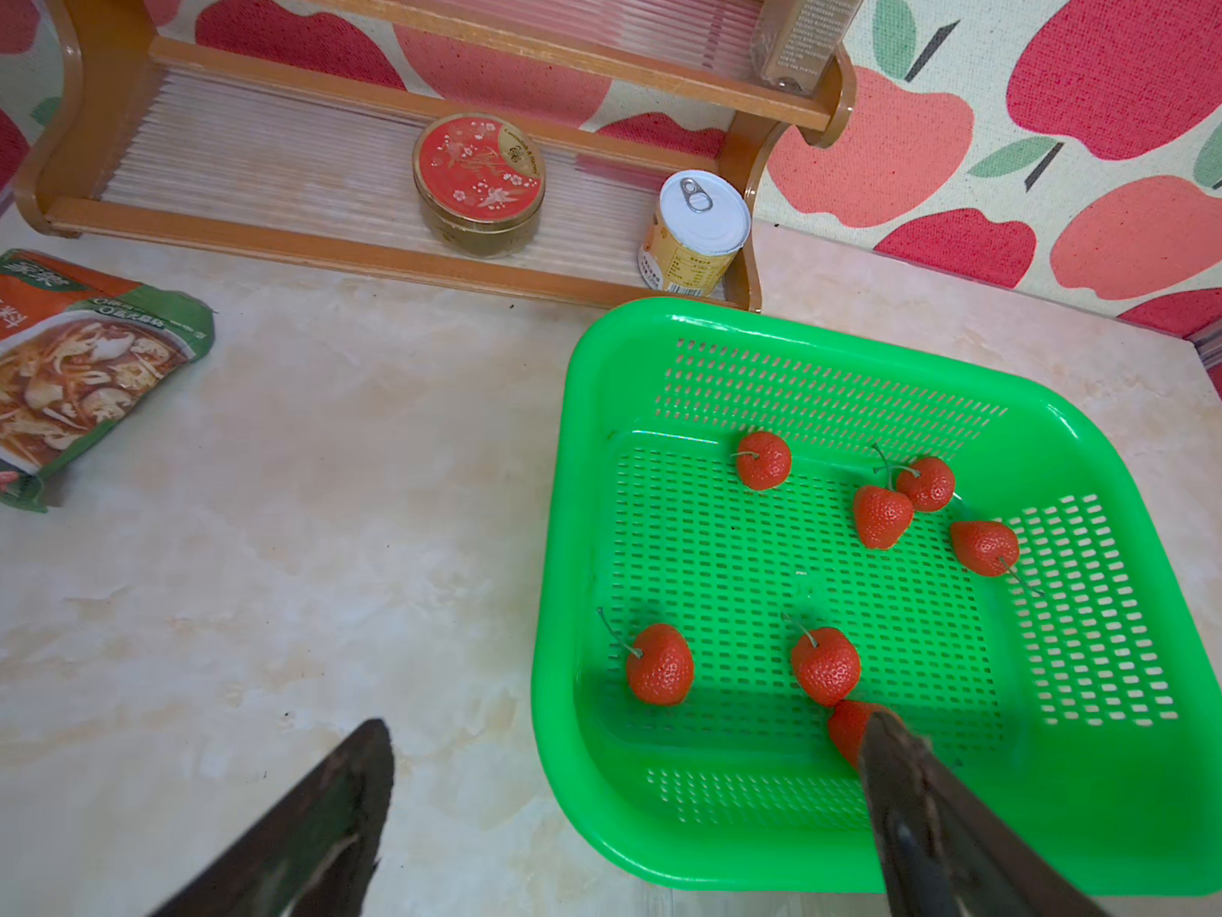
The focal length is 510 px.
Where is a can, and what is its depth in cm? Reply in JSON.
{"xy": [697, 237], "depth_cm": 38.4}
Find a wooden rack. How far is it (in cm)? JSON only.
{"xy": [203, 147], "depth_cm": 39.2}
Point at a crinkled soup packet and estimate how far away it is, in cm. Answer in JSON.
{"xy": [35, 361], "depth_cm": 28.2}
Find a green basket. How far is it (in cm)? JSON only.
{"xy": [1058, 692], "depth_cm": 33.0}
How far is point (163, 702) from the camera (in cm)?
25.1
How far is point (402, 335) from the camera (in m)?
0.366
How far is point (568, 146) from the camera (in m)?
0.464
